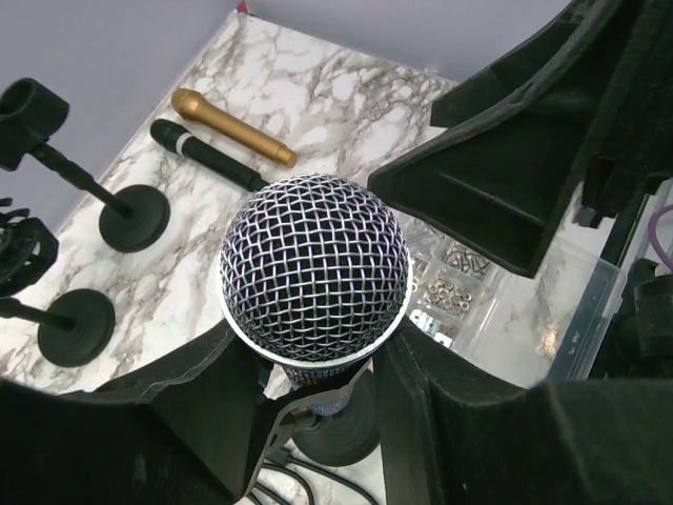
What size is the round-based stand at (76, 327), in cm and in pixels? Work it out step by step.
Actual span ≈ 10.5 cm
Endpoints: (76, 290), (76, 365)
Span in pixels = 365 - 290 = 75 px
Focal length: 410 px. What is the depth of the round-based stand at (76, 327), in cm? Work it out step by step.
Depth = focal length * actual span / span in pixels = 410 * 10.5 / 75 = 57.4 cm
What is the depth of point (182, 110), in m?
0.646
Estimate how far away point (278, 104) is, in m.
0.664
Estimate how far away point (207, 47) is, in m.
0.735
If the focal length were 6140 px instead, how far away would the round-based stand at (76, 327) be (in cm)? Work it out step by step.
Depth = focal length * actual span / span in pixels = 6140 * 10.5 / 75 = 859.6 cm
